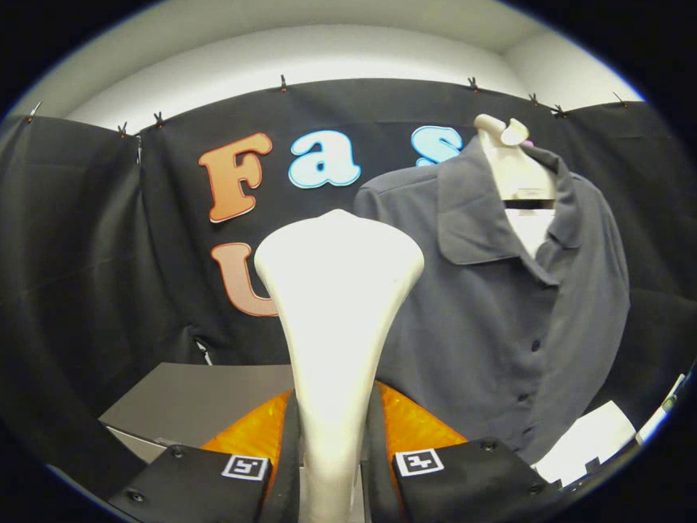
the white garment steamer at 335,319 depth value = 12.3 centimeters.
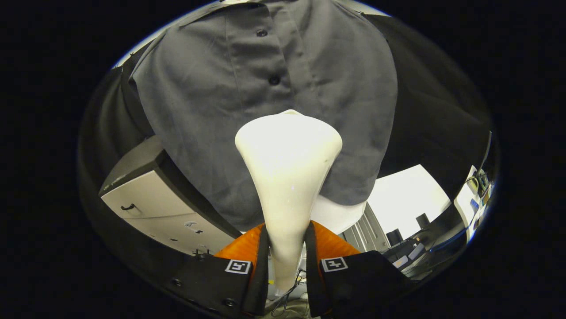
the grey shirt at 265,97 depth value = 18.0 centimeters.
